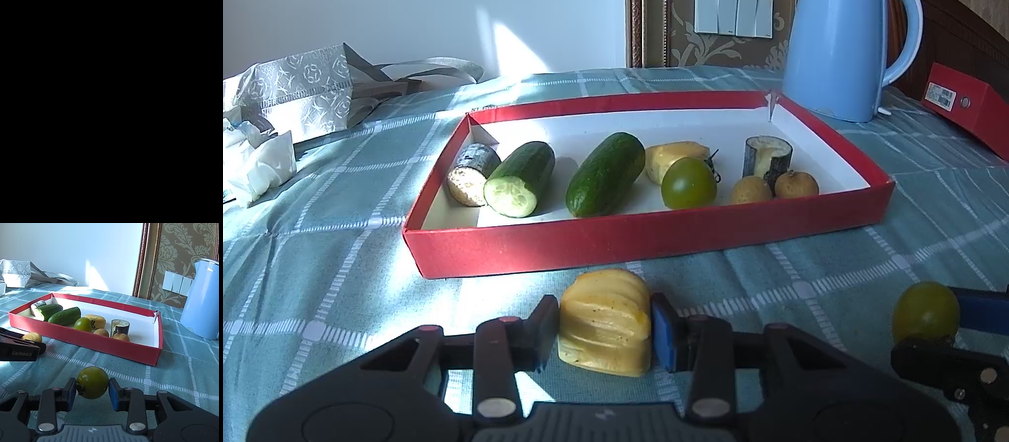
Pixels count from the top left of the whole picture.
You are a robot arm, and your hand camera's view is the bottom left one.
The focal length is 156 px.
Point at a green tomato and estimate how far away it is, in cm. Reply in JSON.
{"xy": [92, 382], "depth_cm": 13.1}
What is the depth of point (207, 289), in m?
0.33
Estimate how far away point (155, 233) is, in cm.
50.8
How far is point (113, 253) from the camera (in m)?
0.68
